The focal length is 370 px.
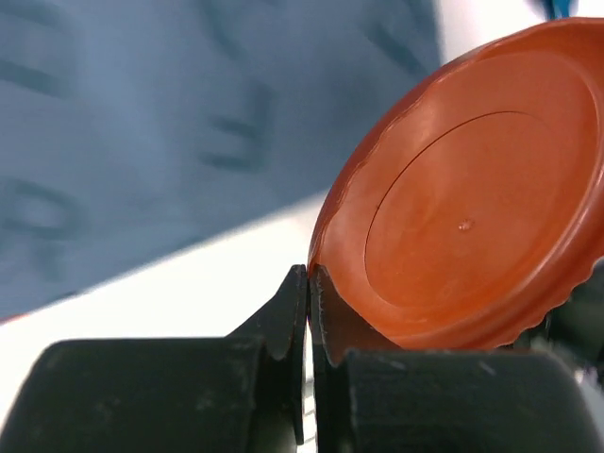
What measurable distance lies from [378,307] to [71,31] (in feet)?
0.729

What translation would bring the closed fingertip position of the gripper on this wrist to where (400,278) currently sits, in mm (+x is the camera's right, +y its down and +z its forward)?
(43, 5, 23)

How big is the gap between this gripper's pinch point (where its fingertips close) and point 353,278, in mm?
21

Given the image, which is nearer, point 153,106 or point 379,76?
point 153,106

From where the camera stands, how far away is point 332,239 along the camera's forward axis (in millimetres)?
140

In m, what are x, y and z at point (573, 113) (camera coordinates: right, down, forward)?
(0.113, -0.048, 0.154)

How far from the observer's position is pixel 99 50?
0.208 m

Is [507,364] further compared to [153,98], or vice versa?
[153,98]

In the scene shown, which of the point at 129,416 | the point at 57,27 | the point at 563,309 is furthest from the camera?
the point at 563,309

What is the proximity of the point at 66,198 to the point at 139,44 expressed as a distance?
0.104 meters

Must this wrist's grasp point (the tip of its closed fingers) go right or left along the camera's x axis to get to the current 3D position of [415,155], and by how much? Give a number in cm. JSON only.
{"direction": "right", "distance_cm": 4.1}

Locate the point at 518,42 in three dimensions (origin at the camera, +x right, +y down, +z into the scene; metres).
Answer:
(0.072, -0.063, 0.125)

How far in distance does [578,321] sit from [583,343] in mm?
21

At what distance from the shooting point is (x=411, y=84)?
0.868 ft

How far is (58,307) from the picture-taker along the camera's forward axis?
0.247 metres

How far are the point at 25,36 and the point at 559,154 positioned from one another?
27.7 cm

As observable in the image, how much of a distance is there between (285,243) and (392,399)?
0.249m

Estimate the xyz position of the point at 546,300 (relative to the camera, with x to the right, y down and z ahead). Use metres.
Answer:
(0.129, 0.039, 0.196)

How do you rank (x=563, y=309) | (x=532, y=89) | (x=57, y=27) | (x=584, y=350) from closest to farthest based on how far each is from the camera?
(x=532, y=89) → (x=57, y=27) → (x=584, y=350) → (x=563, y=309)

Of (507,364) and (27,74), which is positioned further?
(27,74)

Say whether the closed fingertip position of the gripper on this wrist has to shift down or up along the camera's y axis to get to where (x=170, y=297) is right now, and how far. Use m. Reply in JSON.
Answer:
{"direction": "down", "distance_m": 0.032}

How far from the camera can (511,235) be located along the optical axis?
184 mm

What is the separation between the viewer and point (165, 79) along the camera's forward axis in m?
0.222

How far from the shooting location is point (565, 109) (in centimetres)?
15.2

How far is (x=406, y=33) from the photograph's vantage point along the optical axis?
0.829 feet

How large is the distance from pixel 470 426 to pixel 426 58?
11.01 inches

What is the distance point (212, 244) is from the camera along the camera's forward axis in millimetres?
264
